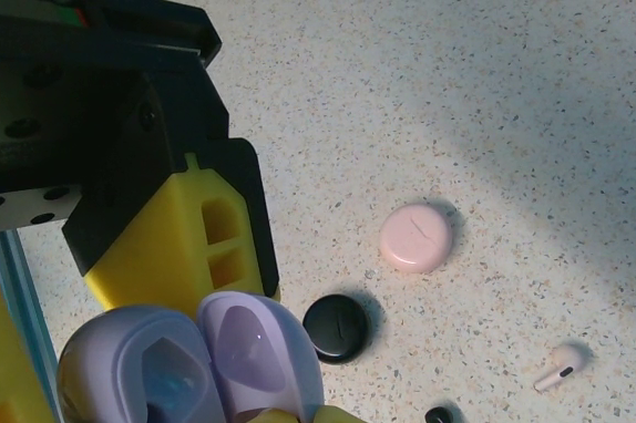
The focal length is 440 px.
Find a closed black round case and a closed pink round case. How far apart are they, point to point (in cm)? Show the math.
Closed black round case: at (337, 330), depth ≈ 29.4 cm
Closed pink round case: at (417, 237), depth ≈ 29.2 cm
Gap across the image ≈ 8.2 cm
Depth gap = 29.4 − 29.2 = 0.2 cm
Straight-line distance = √(gap across the image² + depth gap²) = √(8.2² + 0.2²) = 8.2 cm
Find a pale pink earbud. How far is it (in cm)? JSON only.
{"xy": [558, 367], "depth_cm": 25.0}
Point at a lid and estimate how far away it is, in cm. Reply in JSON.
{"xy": [259, 352], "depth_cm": 8.4}
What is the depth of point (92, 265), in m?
0.120
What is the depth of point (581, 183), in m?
0.281
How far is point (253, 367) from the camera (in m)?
0.085
